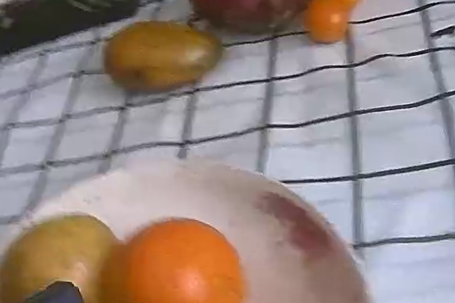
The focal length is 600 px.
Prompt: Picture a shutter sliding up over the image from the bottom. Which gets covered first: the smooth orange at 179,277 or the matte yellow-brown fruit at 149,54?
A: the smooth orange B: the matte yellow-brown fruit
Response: A

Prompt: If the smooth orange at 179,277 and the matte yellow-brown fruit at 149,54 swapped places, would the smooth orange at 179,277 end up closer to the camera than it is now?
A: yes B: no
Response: B

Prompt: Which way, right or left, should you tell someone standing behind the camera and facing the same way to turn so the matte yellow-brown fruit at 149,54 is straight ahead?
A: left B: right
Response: A

